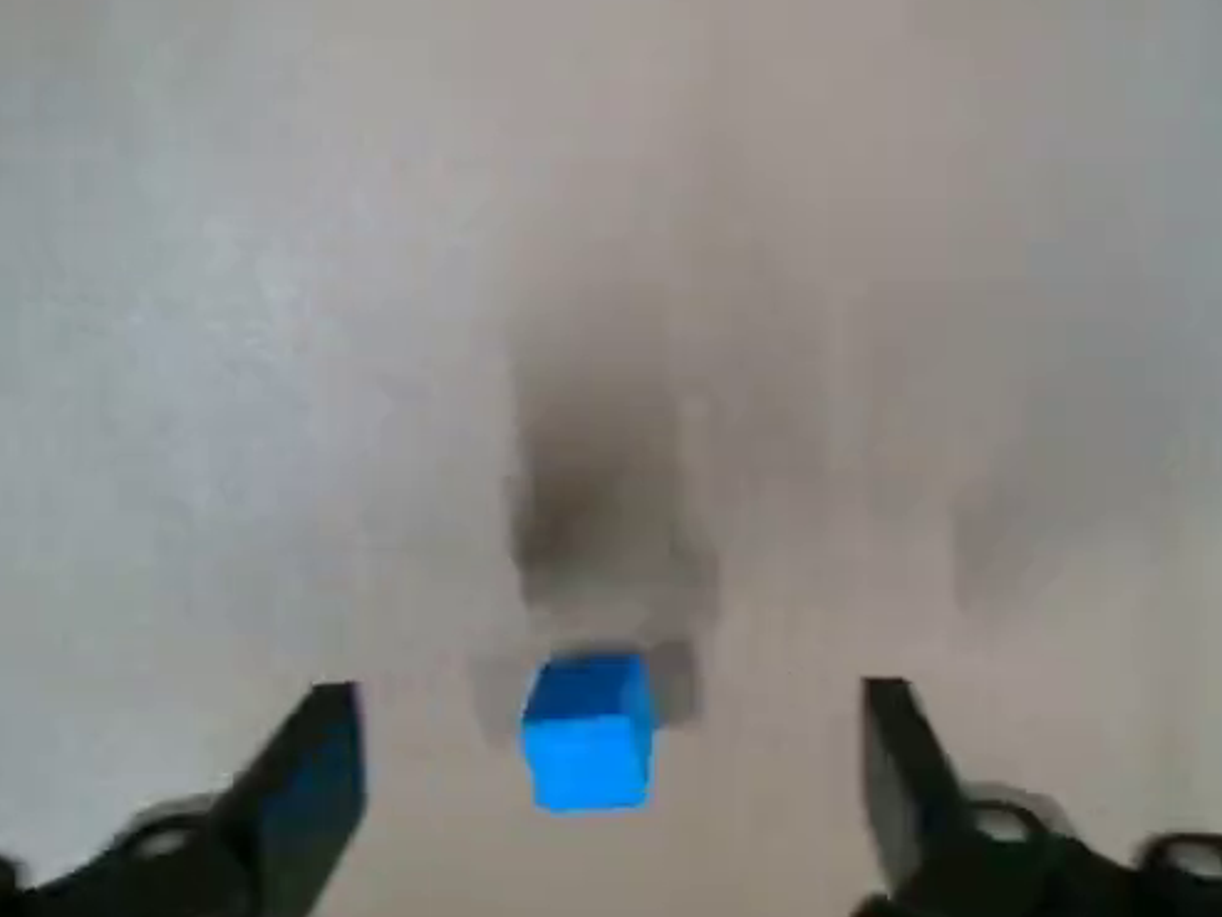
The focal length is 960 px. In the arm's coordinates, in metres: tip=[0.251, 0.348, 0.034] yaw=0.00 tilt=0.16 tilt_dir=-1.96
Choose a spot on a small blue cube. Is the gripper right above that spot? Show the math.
Small blue cube: at (588, 710)
Going straight down, the gripper lands at: (639, 596)
Gap right in the picture ≈ -0.007 m
Gap up in the picture ≈ -0.009 m
Picture right, in the arm's axes = (cos(yaw), sin(yaw)) = (cos(0.00), sin(0.00)) = (1.000, 0.000)
Picture up, in the arm's axes = (-sin(yaw), cos(yaw)) = (0.000, 1.000)
Move = gap right * picture right + gap up * picture up = -0.007 * (1.000, 0.000) + (-0.009) * (0.000, 1.000) = (-0.007, -0.009) m
Target = tip + move = (0.251, 0.348) + (-0.007, -0.009) = (0.244, 0.339) m
Length of the move = sqrt((-0.007)^2 + (-0.009)^2) = 0.011 m
Lined up (within 0.02 m)? 0.011 < 0.02, so yes
